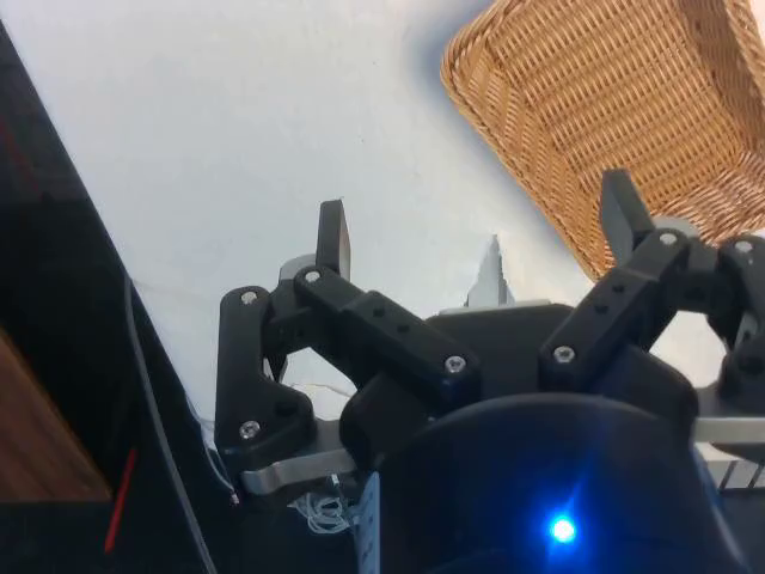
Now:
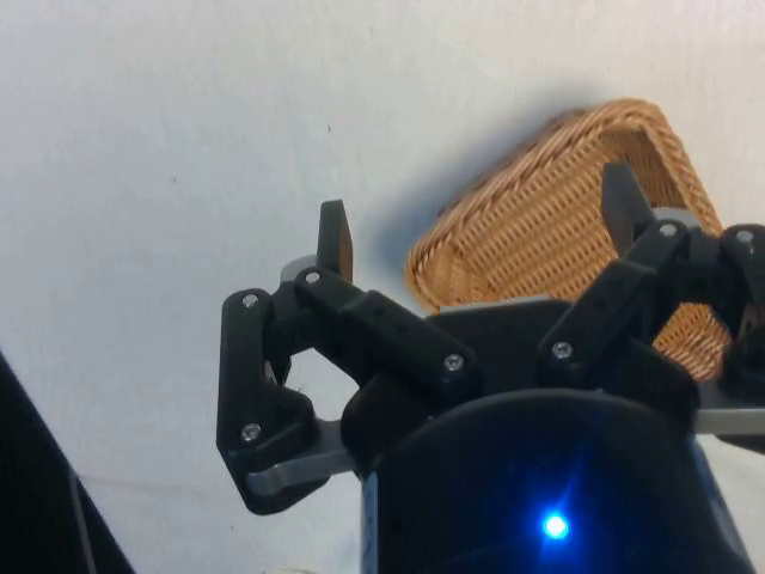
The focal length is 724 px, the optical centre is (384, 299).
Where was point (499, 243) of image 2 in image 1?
[539, 54]
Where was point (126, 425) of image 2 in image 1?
[172, 223]
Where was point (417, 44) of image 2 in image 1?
out of view
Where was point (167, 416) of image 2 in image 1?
[211, 218]
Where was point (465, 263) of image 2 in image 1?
[504, 75]
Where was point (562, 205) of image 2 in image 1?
[607, 15]
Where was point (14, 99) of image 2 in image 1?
out of view
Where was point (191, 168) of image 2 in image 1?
out of view
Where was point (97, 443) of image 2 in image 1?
[146, 239]
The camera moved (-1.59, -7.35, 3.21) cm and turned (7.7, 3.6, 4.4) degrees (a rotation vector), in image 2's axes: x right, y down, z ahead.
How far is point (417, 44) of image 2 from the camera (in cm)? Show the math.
Match in image 1: out of view, so can't triangulate
Estimated depth: about 45.9 cm
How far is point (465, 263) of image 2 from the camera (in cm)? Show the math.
Match in image 1: (504, 75)
Lens distortion: small
Corrected for the turn = (504, 75) rotated by (-7.7, -3.6, -4.4) degrees = (441, 173)
Disparity in y = 173 - 263 = -90 px
Pixels from centre = 173 - 299 = -126 px
Depth = (focal length * move down - pixels from centre * move ahead) / disparity = (724 * (-7.35) - (-126) * 3.21) / (-90) = (-5321.4 - (-404.46)) / (-90) = -4916.94 / (-90) = 54.6 cm
